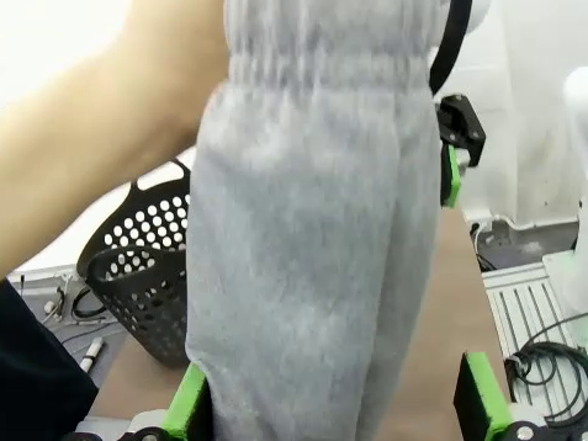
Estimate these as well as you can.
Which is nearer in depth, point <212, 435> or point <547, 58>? Point <212, 435>
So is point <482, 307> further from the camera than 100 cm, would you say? No
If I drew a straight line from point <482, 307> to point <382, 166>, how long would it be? 57.8 cm
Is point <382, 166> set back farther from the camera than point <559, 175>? No
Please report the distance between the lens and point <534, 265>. 80.8 cm
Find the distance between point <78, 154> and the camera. 14.5 cm
